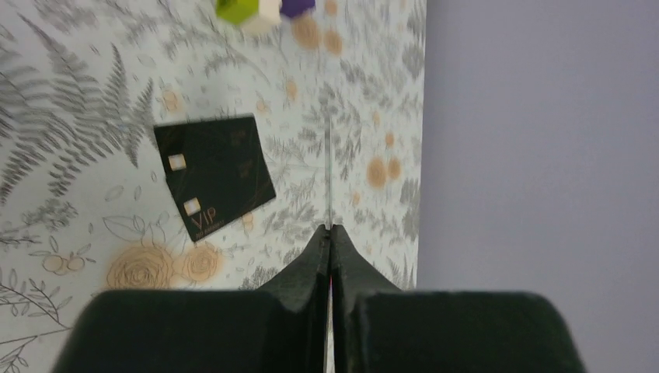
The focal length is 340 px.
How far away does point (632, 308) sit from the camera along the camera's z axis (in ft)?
1.163

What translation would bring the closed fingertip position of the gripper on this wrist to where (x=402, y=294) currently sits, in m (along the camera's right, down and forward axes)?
(0.008, -0.008, -0.116)

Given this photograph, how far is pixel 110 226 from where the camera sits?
0.684ft

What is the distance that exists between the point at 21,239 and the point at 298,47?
259 millimetres

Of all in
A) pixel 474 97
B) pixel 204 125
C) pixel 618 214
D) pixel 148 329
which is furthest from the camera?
pixel 474 97

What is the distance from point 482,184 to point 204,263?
0.383 meters

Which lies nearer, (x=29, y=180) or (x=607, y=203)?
(x=29, y=180)

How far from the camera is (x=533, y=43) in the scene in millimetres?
447

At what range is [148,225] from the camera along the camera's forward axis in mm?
225

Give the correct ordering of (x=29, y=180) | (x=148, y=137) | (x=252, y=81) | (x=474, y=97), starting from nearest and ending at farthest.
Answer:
1. (x=29, y=180)
2. (x=148, y=137)
3. (x=252, y=81)
4. (x=474, y=97)

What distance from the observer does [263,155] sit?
11.52 inches

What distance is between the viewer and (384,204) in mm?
428

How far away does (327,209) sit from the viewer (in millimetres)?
352

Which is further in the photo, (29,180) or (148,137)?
(148,137)

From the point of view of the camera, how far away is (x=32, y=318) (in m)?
0.180

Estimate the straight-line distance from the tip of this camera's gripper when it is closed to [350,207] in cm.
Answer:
23.1

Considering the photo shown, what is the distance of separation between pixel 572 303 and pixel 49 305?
488 mm

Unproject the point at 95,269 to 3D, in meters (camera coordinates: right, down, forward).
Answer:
(-0.144, 0.048, 0.202)

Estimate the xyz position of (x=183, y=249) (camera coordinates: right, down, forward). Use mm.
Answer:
(-108, 42, 241)

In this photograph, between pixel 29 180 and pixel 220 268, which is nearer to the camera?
pixel 29 180

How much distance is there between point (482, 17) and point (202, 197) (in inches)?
19.05

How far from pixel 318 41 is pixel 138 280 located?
0.899 feet

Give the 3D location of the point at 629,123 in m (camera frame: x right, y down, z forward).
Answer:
(0.333, -0.075, 0.373)

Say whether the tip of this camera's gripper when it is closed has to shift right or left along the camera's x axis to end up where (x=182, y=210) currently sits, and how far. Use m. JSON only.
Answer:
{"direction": "left", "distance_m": 0.107}

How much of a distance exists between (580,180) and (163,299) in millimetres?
480

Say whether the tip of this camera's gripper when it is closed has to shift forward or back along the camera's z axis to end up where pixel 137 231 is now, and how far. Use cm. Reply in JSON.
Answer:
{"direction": "forward", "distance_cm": 7.0}

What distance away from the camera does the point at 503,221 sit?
0.450m
